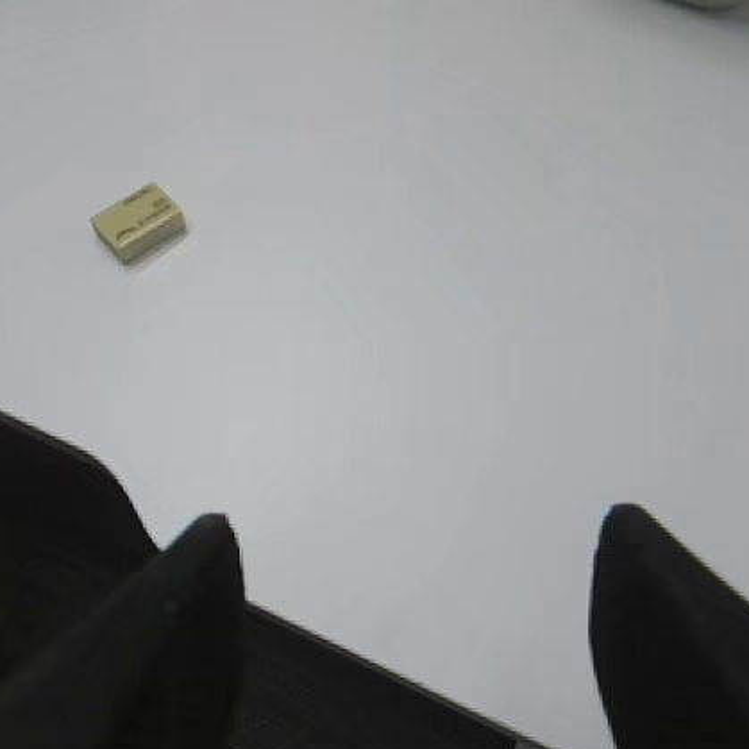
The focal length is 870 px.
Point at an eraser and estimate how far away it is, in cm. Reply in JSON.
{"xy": [140, 222], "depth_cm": 36.6}
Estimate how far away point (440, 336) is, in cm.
36.9
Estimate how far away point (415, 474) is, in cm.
34.2
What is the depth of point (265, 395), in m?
0.351
